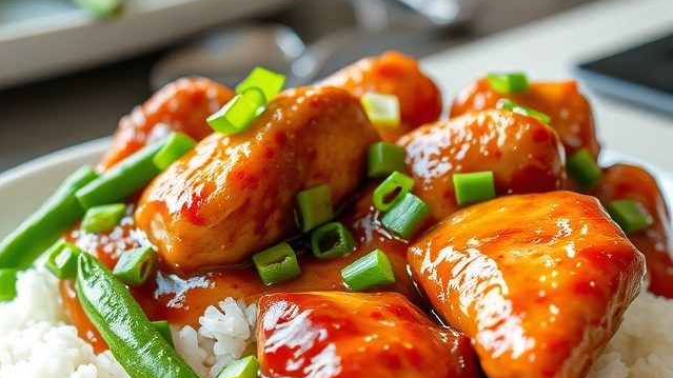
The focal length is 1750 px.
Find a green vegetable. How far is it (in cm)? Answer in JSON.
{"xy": [158, 362], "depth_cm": 47.3}
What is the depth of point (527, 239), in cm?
46.8
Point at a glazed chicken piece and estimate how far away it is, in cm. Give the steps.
Position in the image: (256, 180)
Endpoints: (153, 242), (363, 113)
Size in the image = √((363 − 153)² + (242 − 113)²) = 246 px
Physical size ≈ 7.0 cm
Distance = focal length × physical size / size in the image = 1750 × 7.0 / 246 = 49.8 cm
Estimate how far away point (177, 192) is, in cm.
49.6
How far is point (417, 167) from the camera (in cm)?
52.3
